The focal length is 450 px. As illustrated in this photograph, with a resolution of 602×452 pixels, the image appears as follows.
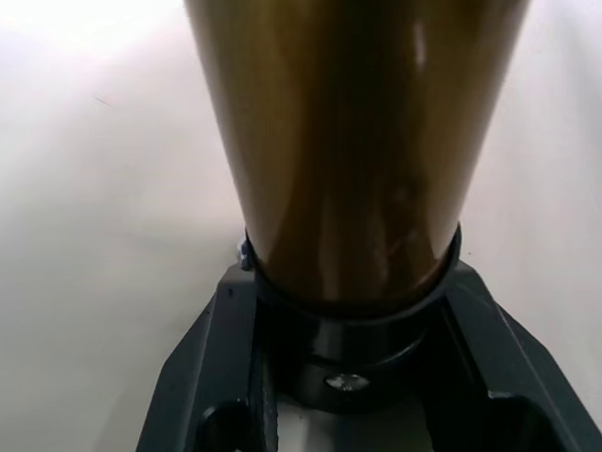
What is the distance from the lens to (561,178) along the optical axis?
0.411ft

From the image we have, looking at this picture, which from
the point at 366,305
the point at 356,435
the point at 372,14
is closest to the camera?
the point at 372,14

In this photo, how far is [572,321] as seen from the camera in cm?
10.1

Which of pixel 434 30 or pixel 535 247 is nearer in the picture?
pixel 434 30

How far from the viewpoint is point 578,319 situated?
10.1cm

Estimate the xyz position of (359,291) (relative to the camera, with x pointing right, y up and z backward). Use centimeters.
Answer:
(0.7, -0.8, -5.8)

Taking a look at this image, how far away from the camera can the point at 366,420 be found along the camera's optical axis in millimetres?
81

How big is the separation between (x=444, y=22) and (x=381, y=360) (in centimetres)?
4.7

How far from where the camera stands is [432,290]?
0.06 m

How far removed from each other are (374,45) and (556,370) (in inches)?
1.96

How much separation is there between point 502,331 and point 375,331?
18 millimetres

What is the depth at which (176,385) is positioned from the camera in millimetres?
61

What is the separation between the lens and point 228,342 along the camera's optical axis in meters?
0.06

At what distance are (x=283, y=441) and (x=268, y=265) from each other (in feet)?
0.14

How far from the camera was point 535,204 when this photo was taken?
0.12 metres

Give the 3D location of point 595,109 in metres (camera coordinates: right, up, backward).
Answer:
(0.094, 0.037, -0.142)

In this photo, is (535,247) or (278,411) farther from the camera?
(535,247)

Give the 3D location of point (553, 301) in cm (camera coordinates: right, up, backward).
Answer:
(5.8, -1.7, -10.4)

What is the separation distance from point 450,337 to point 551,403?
14mm

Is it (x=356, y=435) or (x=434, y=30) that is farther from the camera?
(x=356, y=435)

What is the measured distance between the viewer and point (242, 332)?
0.06 metres

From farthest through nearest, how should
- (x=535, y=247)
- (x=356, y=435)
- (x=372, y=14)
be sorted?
(x=535, y=247)
(x=356, y=435)
(x=372, y=14)
